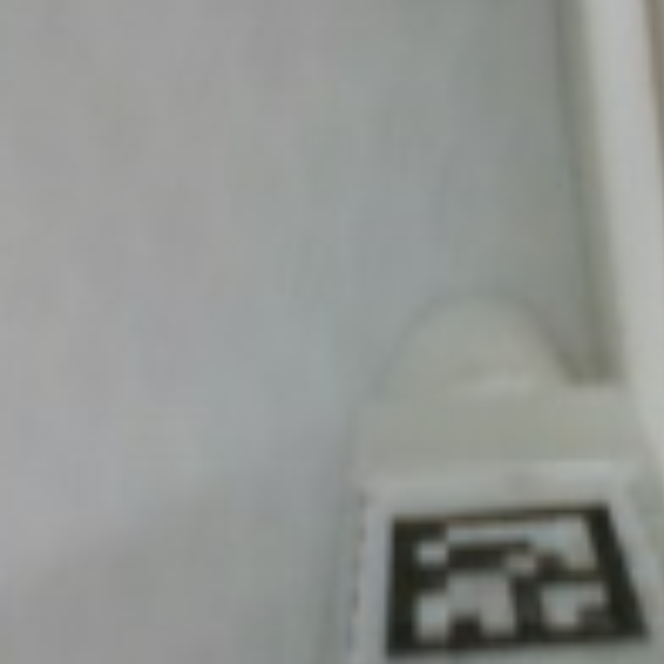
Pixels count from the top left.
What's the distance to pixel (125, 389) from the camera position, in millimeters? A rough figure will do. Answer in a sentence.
The estimated depth of pixel (125, 389) from the camera is 148 mm.

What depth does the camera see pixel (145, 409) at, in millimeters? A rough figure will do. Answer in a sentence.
Pixel (145, 409) appears at a camera distance of 148 mm.

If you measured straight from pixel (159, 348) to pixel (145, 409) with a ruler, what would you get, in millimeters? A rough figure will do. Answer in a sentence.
The vector from pixel (159, 348) to pixel (145, 409) has a length of 5 mm.

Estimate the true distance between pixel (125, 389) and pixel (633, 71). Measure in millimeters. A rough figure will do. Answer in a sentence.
Pixel (125, 389) and pixel (633, 71) are 73 mm apart.

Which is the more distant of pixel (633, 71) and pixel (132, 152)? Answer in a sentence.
Of pixel (633, 71) and pixel (132, 152), the camera is farther from pixel (132, 152).

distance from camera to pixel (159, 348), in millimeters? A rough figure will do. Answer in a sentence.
The estimated depth of pixel (159, 348) from the camera is 147 mm.

